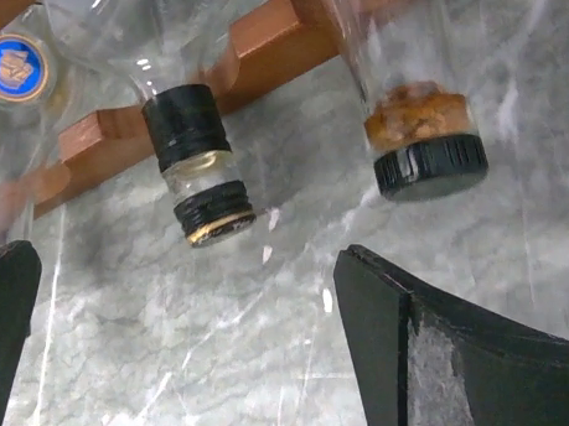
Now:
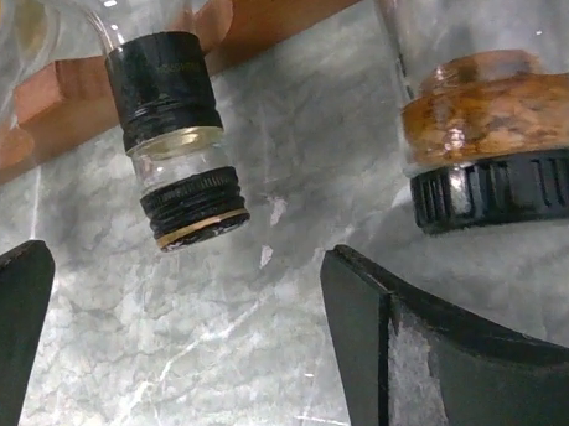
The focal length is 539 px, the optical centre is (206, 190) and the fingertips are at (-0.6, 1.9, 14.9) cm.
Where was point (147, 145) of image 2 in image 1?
[178, 166]
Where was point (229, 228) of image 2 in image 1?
[243, 225]
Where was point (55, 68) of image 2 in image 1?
[96, 116]
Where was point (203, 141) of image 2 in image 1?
[219, 163]
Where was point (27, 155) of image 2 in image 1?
[60, 191]
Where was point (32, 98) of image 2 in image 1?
[77, 140]
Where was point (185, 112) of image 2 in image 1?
[205, 140]
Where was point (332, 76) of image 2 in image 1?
[309, 115]
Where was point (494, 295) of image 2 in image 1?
[437, 259]
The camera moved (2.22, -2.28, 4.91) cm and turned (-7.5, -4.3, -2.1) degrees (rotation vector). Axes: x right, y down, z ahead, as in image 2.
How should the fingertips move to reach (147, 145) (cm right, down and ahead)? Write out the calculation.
Match in image 1: (178, 166)
Lens distortion: small
With the camera's turn undone = (178, 166) rotated by (7.5, 4.3, 2.1) degrees = (221, 94)
Parallax in x = 221 − 147 = 74 px
Pixels from centre = 221 − 206 = 15 px
Depth = (focal length × move right − pixels from centre × move ahead) ÷ parallax = (539 × 2.22 − 15 × 4.91) ÷ 74 = (1196.58 − 73.65) ÷ 74 = 1122.93 ÷ 74 = 15.2 cm
Right of the camera = (x − centre x) × depth ÷ focal length = (147 − 206) × 15.2 ÷ 539 = -1.7 cm
Down from the camera = (y − centre y) × depth ÷ focal length = (145 − 190) × 15.2 ÷ 539 = -1.3 cm
From the fingertips = (right, down, depth) − fingertips = (-1.7, -1.3, 15.2) − (-0.6, 1.9, 14.9) = (-1.1, -3.2, 0.3) cm
Would closing now pinch that exact spot? no
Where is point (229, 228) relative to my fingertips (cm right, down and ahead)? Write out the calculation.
Match in image 1: (243, 225)
Lens distortion: small
With the camera's turn undone = (243, 225) rotated by (7.5, 4.3, 2.1) degrees = (284, 156)
Parallax in y = 156 − 228 = -72 px
Pixels from centre = 156 − 190 = -34 px
Depth = (focal length × move down − pixels from centre × move ahead) ÷ parallax = (539 × (-2.28) − (-34) × 4.91) ÷ (-72) = (-1228.92 − (-166.94)) ÷ (-72) = -1061.98 ÷ (-72) = 14.7 cm
Right of the camera = (x − centre x) × depth ÷ focal length = (229 − 206) × 14.7 ÷ 539 = 0.6 cm
Down from the camera = (y − centre y) × depth ÷ focal length = (228 − 190) × 14.7 ÷ 539 = 1.0 cm
From the fingertips = (right, down, depth) − fingertips = (0.6, 1.0, 14.7) − (-0.6, 1.9, 14.9) = (1.2, -0.9, -0.2) cm
Would closing now pinch that exact spot? maybe
